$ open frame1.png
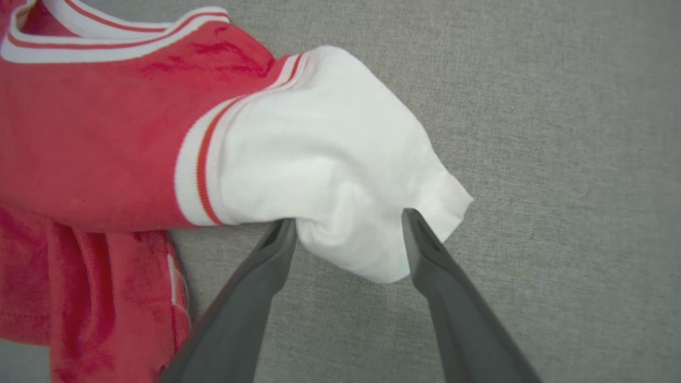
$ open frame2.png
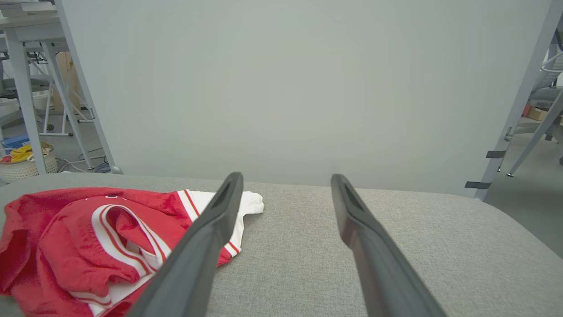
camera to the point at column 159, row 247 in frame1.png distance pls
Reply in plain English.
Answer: The depth is 13.1 centimetres.
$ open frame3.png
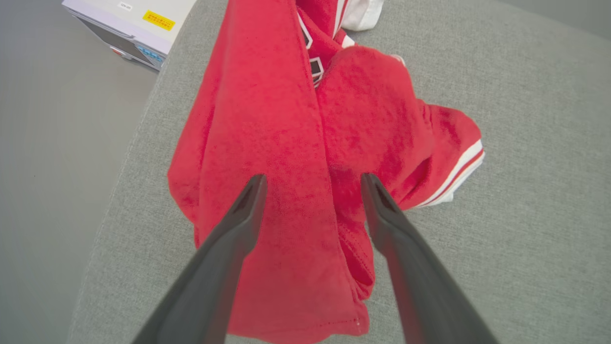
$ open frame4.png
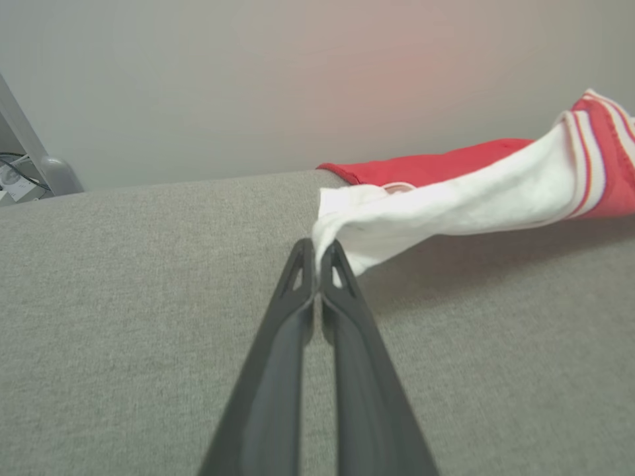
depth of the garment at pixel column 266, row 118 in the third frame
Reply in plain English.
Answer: Close to 11.6 centimetres.
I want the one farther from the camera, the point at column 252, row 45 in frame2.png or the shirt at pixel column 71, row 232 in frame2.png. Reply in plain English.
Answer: It's the point at column 252, row 45 in frame2.png.
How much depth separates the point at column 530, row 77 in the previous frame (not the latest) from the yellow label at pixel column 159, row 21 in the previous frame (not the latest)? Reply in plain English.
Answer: The gap is 22.5 centimetres.
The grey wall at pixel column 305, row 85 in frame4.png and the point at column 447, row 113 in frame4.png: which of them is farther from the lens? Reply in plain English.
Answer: The point at column 447, row 113 in frame4.png is the more distant one.
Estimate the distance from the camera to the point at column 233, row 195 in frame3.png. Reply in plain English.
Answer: 12.1 centimetres, roughly.
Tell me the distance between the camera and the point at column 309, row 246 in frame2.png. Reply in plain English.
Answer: Roughly 29.4 centimetres from the viewpoint.
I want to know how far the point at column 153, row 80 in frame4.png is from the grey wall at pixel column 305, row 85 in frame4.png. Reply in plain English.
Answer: approx 20.8 centimetres
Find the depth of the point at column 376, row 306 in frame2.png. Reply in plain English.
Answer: 6.1 centimetres.
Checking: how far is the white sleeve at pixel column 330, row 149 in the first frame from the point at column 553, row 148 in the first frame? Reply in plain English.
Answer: It's about 12.0 centimetres.
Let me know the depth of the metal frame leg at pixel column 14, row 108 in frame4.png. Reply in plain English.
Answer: 40.1 centimetres from the camera.
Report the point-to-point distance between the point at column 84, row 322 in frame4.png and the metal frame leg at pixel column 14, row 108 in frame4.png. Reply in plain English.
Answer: About 41.0 centimetres.
